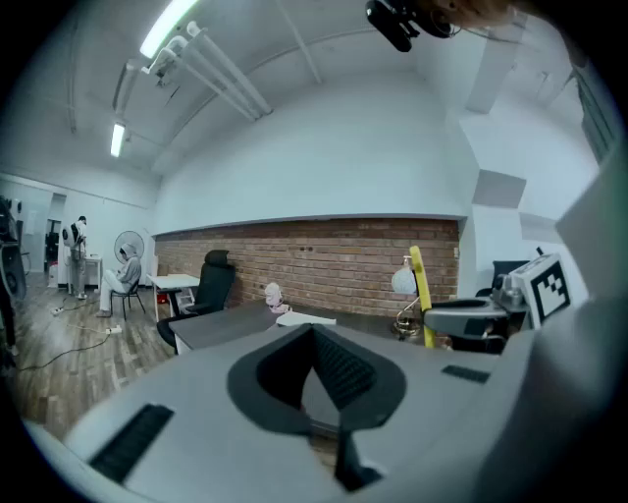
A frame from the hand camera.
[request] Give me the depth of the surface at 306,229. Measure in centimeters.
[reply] Depth: 116.8 cm.
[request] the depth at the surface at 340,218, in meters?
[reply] Looks like 1.076 m.
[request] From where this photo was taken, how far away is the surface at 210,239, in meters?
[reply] Close to 1.664 m.
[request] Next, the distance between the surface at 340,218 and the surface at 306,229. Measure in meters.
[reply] I'd say 0.276 m.
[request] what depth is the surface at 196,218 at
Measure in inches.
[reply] It's 63.9 in away.
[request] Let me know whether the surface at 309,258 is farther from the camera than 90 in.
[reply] no
